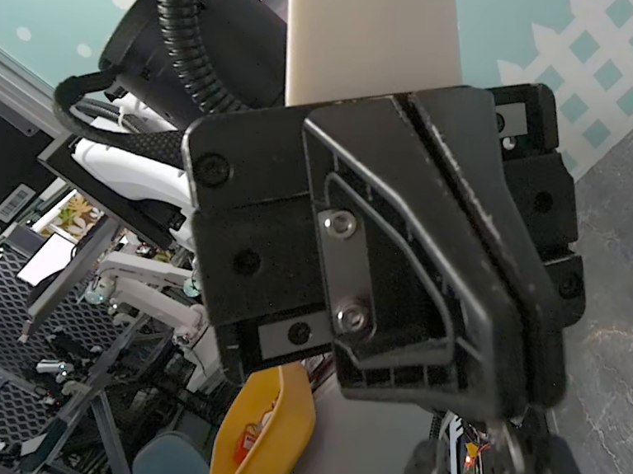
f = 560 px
**Question:** What's the straight distance from the spot at pixel (498, 296) over to the spot at pixel (432, 171)?
[A] 0.034 meters
[B] 0.017 meters
**Answer:** A

**Question:** Estimate the camera's range to the spot at pixel (432, 171).
[A] 0.246 meters
[B] 0.384 meters
[C] 0.158 meters
[D] 0.101 meters
**Answer:** D

**Question:** Which is farther out, the spot at pixel (99, 254) or the spot at pixel (250, 280)?
[A] the spot at pixel (250, 280)
[B] the spot at pixel (99, 254)
**Answer:** B

**Question:** What's the distance to the spot at pixel (498, 296) from the camera position?
[A] 0.072 meters
[B] 0.238 meters
[C] 0.131 meters
**Answer:** A

**Question:** Depth estimate for the spot at pixel (501, 225), please.
[A] 0.040 meters
[B] 0.086 meters
**Answer:** B

**Question:** How much distance separates the camera from the spot at pixel (520, 310)?
[A] 0.040 meters
[B] 0.022 meters
[C] 0.012 meters
[D] 0.074 meters
**Answer:** D

**Question:** Estimate the real-world distance between the spot at pixel (250, 280) and the spot at pixel (434, 26).
[A] 0.016 meters
[B] 0.161 meters
[C] 0.034 meters
[D] 0.074 meters
**Answer:** D

**Question:** How far away does the spot at pixel (434, 26) sit from the point where this was shot?
[A] 0.134 meters
[B] 0.084 meters
[C] 0.213 meters
**Answer:** A

